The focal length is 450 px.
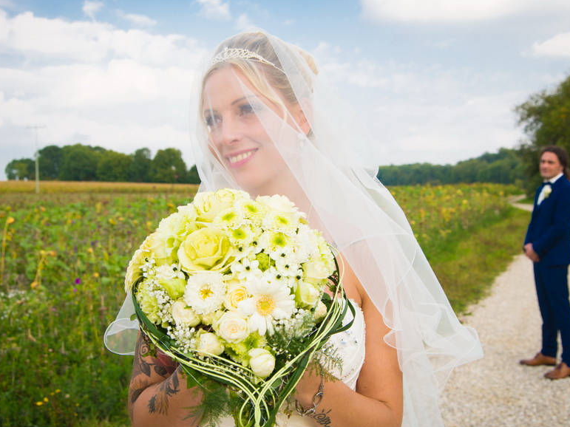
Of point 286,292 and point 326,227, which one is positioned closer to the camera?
point 286,292

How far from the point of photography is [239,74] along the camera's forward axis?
201 centimetres

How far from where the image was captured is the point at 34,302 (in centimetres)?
456

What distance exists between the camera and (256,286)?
113 cm

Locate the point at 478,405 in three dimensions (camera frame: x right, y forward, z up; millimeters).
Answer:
(1888, 4483, -1872)

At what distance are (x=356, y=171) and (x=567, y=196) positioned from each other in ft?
13.5

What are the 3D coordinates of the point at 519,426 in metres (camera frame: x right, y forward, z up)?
(2.08, 4.10, -1.90)

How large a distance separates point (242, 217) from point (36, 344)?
377cm

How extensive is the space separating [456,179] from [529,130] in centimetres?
2223

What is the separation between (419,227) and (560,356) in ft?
23.3

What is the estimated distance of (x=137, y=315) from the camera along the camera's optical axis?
138 cm

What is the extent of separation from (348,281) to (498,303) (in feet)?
22.2

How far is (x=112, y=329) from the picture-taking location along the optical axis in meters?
2.02

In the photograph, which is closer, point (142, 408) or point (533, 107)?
point (142, 408)

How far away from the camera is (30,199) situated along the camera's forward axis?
1031 cm

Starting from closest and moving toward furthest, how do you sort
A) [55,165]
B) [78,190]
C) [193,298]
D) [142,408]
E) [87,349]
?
[193,298] → [142,408] → [87,349] → [55,165] → [78,190]

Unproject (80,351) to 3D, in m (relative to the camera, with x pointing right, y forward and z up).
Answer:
(-1.91, 4.16, -1.28)

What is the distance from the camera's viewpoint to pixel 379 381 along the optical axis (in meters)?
1.73

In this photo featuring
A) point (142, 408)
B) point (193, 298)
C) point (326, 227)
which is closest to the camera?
point (193, 298)

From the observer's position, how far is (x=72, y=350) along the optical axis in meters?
4.17

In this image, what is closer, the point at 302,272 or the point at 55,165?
the point at 302,272

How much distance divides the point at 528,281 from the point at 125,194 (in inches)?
386

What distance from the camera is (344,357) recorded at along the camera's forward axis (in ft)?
5.55
